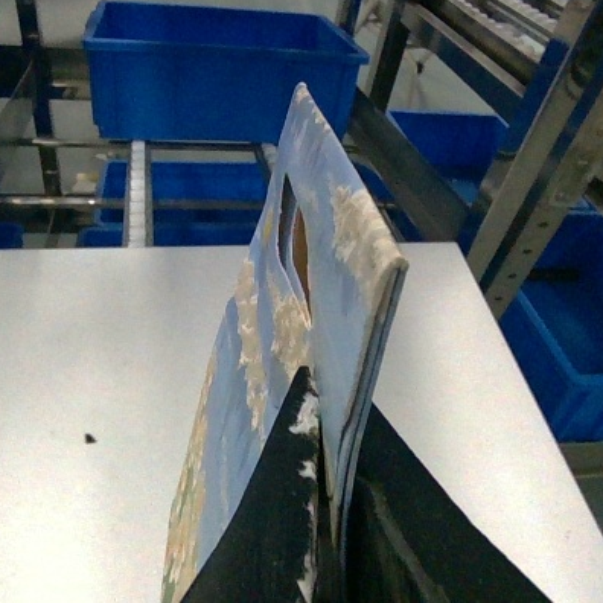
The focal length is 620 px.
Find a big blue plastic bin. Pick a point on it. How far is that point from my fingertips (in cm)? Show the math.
Where the fingertips would meet: at (320, 387), depth ≈ 10.0 cm
Big blue plastic bin: at (174, 92), depth ≈ 102.3 cm
Forward = object depth − fingertip depth = 102.3 − 10.0 = 92.3 cm
Right of the fingertips ≈ -16.4 cm
Down from the fingertips ≈ -28.5 cm
Distance = √(forward² + right² + down²) = √(92.3² + (-16.4)² + (-28.5)²) = 98.0 cm
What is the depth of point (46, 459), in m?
0.498
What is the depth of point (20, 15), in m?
1.154
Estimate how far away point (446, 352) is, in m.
0.639
